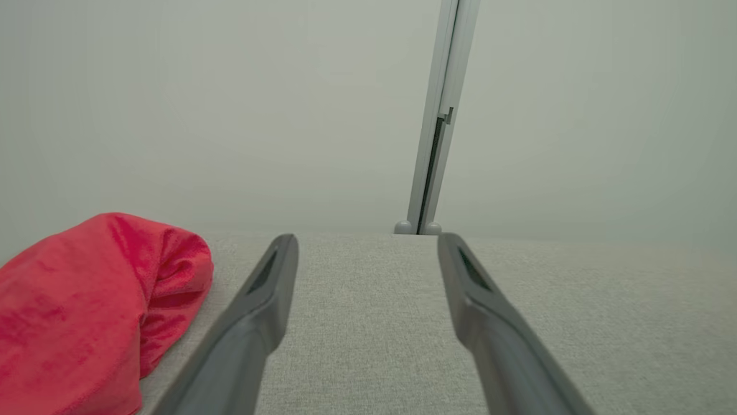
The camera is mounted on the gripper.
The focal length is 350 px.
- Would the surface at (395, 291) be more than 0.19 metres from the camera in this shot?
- Yep
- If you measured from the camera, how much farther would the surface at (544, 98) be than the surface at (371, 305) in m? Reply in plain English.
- The surface at (544, 98) sits 0.406 metres further back.
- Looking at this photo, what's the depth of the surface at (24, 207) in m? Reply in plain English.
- Approximately 0.721 metres.
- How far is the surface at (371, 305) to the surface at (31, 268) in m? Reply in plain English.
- 0.249 metres or so.
